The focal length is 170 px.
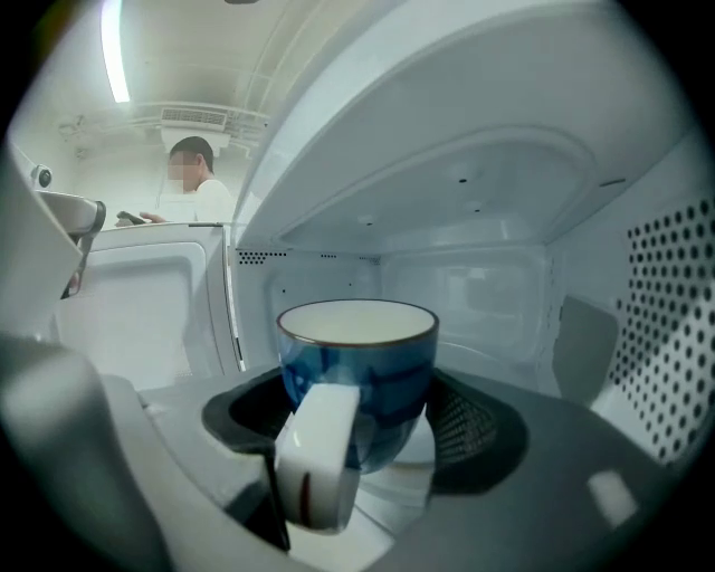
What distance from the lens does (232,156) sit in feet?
6.974

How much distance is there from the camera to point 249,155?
202.5 centimetres

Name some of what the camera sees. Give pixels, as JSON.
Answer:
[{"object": "microwave", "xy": [492, 189]}]
